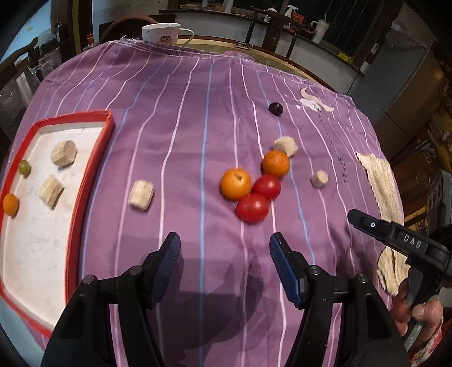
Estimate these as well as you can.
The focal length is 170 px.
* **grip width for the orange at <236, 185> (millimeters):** 34
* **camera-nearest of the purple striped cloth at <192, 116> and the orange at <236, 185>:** orange
